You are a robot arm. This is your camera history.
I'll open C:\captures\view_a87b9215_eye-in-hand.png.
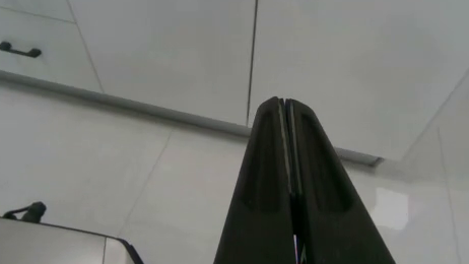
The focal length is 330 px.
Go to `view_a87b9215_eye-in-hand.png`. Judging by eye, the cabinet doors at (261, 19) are 61.4 centimeters from the camera.
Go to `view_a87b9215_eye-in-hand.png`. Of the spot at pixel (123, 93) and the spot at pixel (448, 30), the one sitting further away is the spot at pixel (123, 93).
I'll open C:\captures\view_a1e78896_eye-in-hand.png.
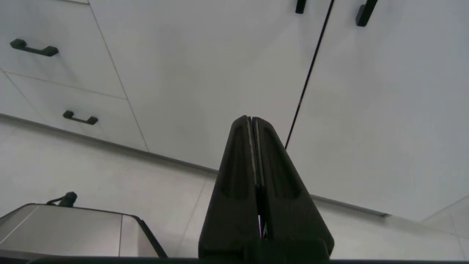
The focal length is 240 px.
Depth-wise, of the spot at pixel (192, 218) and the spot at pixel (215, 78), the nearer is the spot at pixel (215, 78).
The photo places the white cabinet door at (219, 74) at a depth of 45.5 centimeters.
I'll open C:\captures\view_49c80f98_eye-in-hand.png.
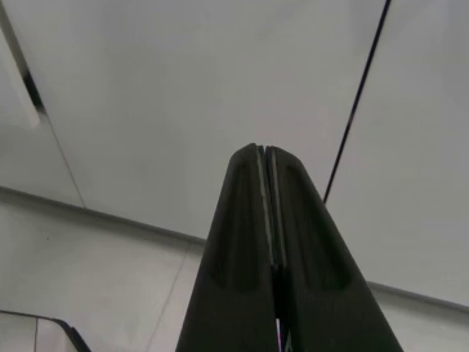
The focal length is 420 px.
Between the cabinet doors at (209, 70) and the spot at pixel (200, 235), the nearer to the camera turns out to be the cabinet doors at (209, 70).
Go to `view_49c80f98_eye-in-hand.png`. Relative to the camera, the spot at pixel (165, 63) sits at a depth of 45.9 centimeters.
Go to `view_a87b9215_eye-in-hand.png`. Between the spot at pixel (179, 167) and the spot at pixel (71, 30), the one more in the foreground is the spot at pixel (71, 30).
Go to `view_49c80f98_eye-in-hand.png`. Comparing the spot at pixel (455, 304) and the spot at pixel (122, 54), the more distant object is the spot at pixel (455, 304).
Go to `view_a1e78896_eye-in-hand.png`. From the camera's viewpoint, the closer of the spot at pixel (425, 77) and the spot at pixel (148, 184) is the spot at pixel (425, 77).
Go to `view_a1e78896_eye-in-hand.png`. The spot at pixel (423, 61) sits 35.1 centimeters from the camera.
